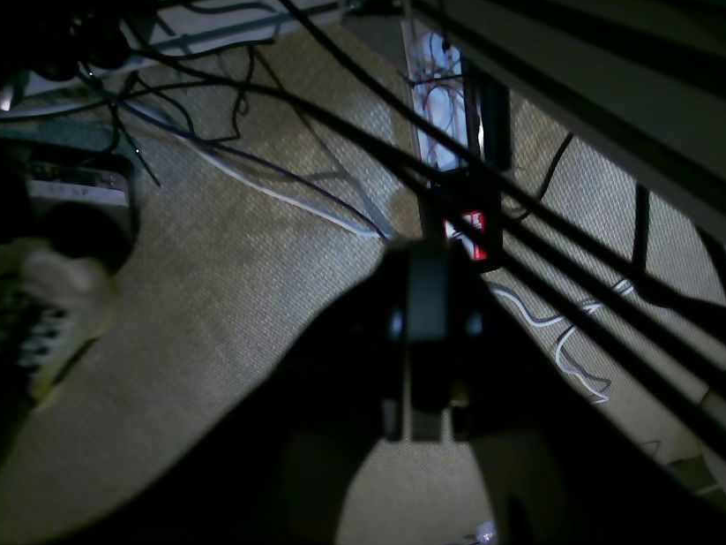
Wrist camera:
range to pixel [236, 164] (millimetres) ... 587
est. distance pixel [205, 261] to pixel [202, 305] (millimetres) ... 70
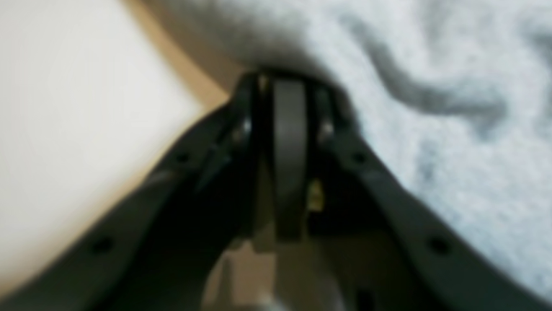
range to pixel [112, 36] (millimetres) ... 119
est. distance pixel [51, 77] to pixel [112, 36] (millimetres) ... 22
